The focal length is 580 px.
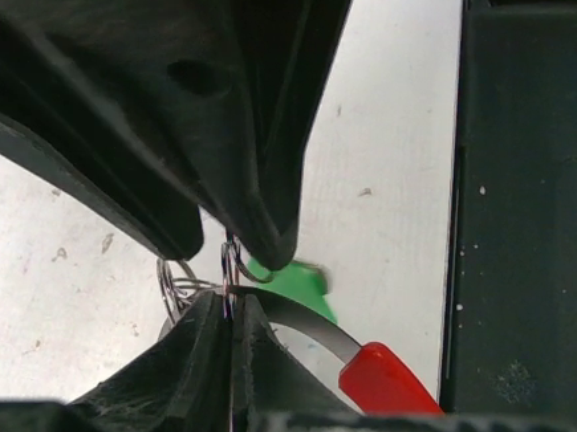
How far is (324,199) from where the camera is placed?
271 mm

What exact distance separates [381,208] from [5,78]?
0.648 ft

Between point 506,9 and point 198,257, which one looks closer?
point 198,257

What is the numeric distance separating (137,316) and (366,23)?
0.200 meters

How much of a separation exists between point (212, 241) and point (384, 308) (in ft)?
0.272

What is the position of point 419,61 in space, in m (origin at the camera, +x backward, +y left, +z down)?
(-0.306, -0.067, -0.080)

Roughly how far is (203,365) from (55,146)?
47 mm

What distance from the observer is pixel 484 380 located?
224 mm

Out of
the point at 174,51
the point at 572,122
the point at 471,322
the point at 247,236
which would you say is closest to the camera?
the point at 174,51

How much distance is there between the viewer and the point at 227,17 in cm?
7.0

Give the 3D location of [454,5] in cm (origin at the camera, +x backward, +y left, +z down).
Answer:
(-32.2, -8.9, -11.4)

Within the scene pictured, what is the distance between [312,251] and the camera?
0.258m

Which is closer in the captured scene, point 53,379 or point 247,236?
point 247,236

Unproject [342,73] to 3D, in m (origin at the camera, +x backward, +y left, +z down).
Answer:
(-0.307, -0.028, -0.075)

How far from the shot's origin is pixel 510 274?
0.801ft

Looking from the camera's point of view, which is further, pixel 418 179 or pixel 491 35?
pixel 491 35

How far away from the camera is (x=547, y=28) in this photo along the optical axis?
1.009ft

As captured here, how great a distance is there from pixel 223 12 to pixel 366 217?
0.660ft

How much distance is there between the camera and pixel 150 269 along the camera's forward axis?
0.262m

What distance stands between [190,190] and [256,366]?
0.038 meters

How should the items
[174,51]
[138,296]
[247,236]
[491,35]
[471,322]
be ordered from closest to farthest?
[174,51] → [247,236] → [471,322] → [138,296] → [491,35]

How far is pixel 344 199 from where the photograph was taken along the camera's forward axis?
270 mm

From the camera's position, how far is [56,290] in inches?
10.26
